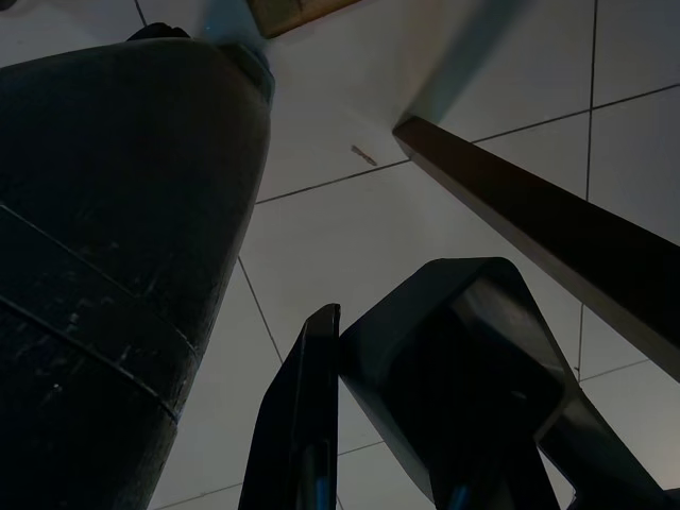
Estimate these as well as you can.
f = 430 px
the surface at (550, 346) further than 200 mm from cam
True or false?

false

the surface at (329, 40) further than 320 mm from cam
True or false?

true

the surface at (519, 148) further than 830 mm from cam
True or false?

false

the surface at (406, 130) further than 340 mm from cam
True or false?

true

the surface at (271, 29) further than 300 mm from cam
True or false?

true

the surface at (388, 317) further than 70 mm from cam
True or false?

true

